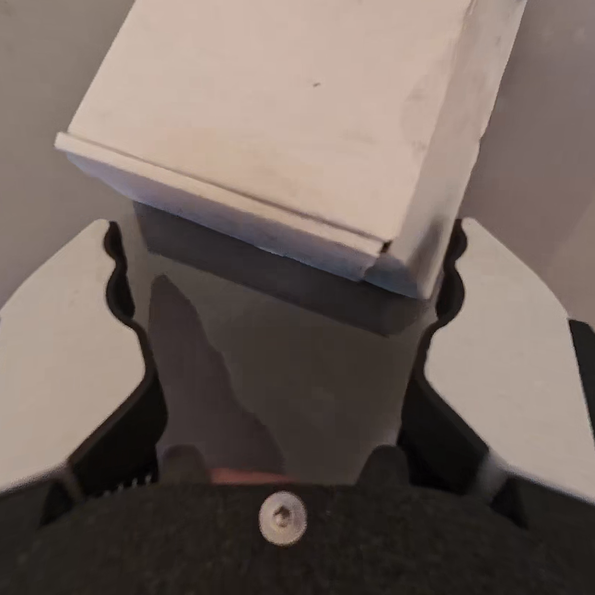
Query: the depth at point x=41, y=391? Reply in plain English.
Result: 70 mm or so.
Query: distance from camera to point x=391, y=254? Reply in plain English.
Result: 111 mm, roughly.
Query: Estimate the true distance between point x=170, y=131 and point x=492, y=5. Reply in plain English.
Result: Somewhere around 116 mm.
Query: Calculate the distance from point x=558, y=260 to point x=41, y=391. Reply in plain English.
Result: Best guess: 173 mm.
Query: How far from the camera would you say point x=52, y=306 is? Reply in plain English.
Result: 86 mm from the camera.
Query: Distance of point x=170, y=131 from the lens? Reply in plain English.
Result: It's 113 mm away.
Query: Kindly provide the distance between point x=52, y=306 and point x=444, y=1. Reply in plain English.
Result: About 138 mm, straight-line.
